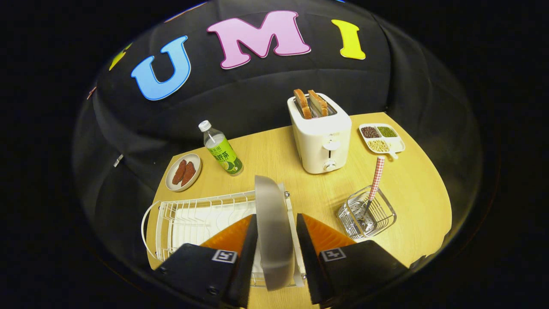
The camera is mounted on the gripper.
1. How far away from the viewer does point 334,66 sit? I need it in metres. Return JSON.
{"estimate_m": 0.435}
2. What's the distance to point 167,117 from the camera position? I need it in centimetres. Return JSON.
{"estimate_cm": 46.9}
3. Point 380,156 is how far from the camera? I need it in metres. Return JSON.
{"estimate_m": 0.188}
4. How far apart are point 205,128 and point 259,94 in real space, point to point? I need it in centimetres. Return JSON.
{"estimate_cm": 31.1}
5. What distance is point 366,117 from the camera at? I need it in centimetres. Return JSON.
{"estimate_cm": 49.7}
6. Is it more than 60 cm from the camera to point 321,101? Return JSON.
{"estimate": false}
